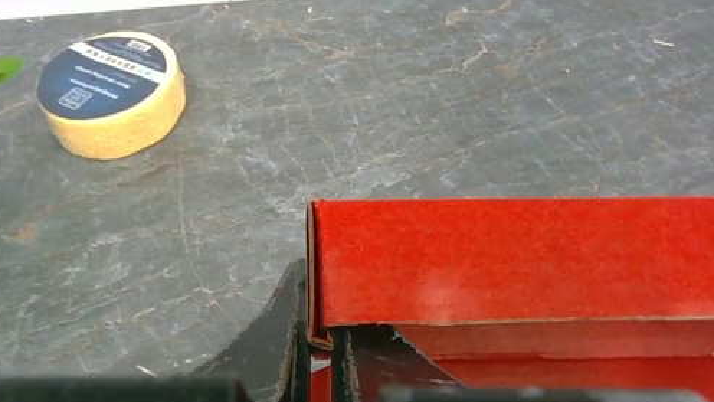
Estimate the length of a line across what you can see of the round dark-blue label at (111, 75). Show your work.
Actual size ≈ 9.2 cm
Endpoints: (38, 89), (165, 65)
Apparent size = √((165 - 38)² + (89 - 65)²) = 129 px
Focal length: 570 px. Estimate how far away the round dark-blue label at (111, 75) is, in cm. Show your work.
Depth = focal length × actual size / apparent size = 570 × 9.2 / 129 = 40.7 cm
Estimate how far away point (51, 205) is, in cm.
38.7
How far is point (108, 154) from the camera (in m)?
0.408
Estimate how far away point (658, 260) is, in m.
0.095
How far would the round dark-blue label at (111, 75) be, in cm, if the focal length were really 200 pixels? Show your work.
Depth = focal length × actual size / apparent size = 200 × 9.2 / 129 = 14.3 cm
